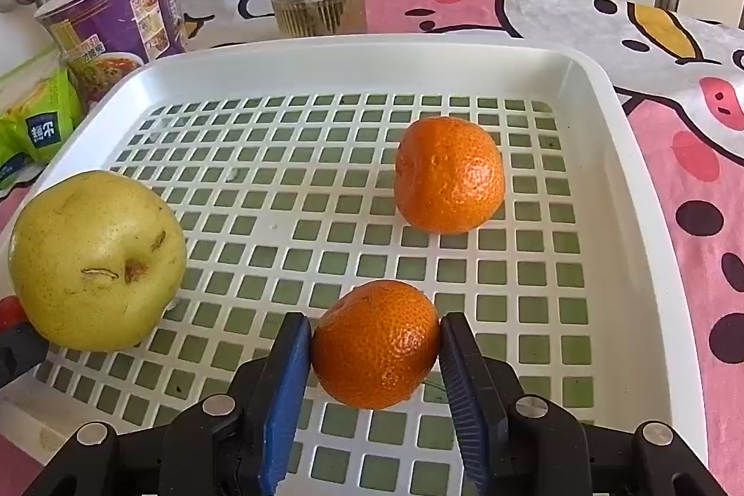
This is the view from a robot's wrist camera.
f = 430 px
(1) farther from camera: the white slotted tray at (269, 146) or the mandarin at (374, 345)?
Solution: The white slotted tray
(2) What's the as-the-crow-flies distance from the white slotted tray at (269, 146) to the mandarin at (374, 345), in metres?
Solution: 0.149 metres
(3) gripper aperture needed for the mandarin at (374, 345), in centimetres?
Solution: 3.2 centimetres
